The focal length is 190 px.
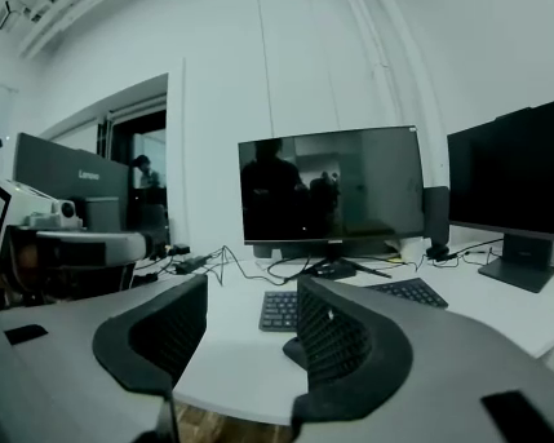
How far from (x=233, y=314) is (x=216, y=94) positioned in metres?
0.96

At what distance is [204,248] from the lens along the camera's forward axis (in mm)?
939

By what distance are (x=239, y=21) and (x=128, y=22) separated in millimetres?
1048

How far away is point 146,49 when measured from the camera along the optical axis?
79.1cm

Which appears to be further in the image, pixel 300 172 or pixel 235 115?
pixel 235 115

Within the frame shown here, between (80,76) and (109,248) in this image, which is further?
(80,76)

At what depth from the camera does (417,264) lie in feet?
1.99

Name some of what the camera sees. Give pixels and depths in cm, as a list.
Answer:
- monitor (69, 175): 32.9 cm

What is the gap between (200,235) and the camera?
93.2 centimetres

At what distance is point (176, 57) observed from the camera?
0.79 metres

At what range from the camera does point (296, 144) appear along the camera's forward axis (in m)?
0.61

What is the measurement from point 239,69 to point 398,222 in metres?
0.98

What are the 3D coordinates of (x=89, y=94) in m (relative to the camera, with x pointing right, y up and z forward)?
(-1.423, 0.921, 0.870)

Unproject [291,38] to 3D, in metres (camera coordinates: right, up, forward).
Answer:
(0.111, 0.925, 0.741)

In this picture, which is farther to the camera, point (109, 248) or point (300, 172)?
point (300, 172)

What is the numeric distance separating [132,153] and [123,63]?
0.68 metres

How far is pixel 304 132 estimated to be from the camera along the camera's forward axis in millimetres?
822

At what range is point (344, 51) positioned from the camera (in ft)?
2.40
